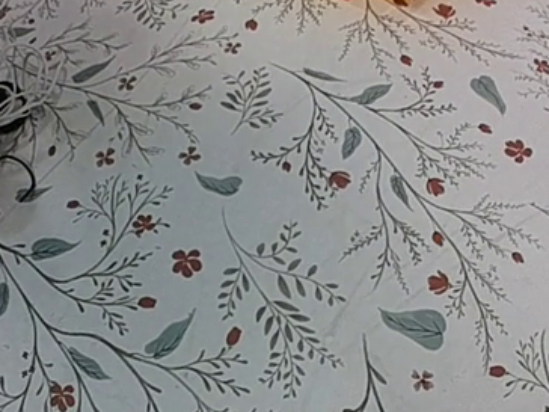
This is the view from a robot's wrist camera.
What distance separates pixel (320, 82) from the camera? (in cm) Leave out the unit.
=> 32
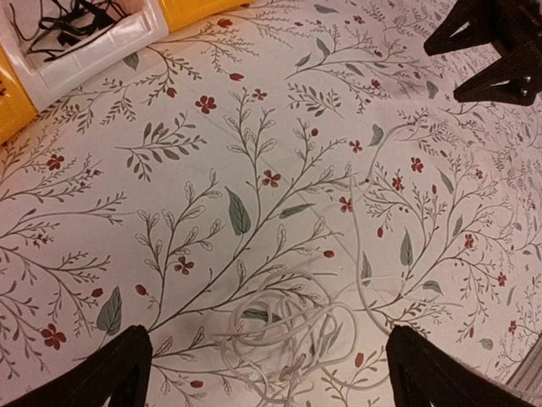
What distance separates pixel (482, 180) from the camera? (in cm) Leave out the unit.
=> 27
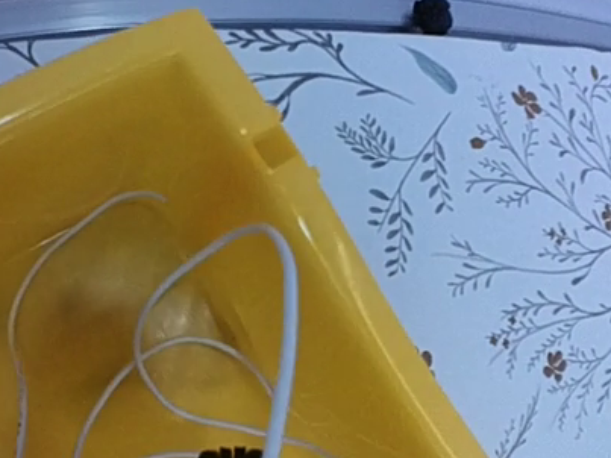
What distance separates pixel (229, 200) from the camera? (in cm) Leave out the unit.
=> 11
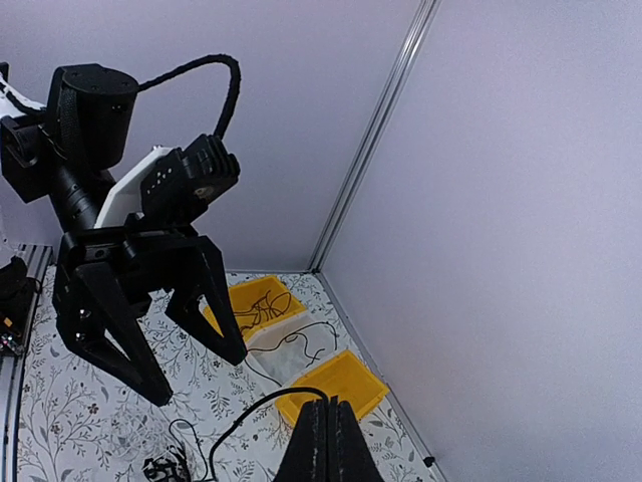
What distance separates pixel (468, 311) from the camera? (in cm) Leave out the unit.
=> 57
